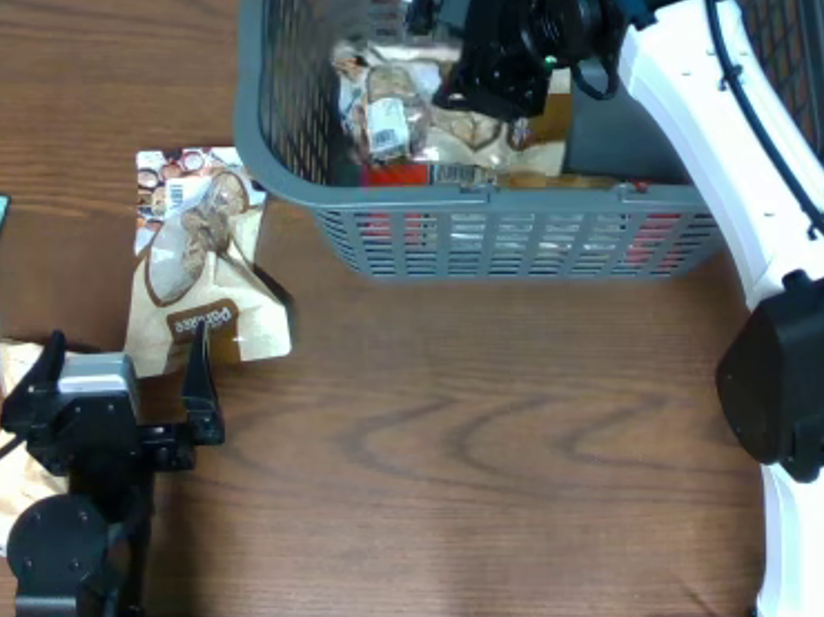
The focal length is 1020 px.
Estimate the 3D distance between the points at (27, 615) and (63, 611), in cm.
2.1
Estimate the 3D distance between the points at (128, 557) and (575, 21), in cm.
42.7
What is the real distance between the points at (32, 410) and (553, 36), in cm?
43.7
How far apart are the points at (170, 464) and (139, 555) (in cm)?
7.8
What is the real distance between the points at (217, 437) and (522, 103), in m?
0.33
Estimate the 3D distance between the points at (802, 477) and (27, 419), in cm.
49.9
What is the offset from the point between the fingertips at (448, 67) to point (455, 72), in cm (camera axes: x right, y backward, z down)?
0.4, 8.6, 2.1
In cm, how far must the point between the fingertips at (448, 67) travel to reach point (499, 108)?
9.1
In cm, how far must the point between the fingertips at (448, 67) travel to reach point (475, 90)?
10.2
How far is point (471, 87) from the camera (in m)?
0.74
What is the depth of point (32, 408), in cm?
68.8
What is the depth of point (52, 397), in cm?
74.4
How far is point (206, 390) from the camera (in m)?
0.70
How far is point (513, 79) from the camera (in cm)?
74.0
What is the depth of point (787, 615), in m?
0.67
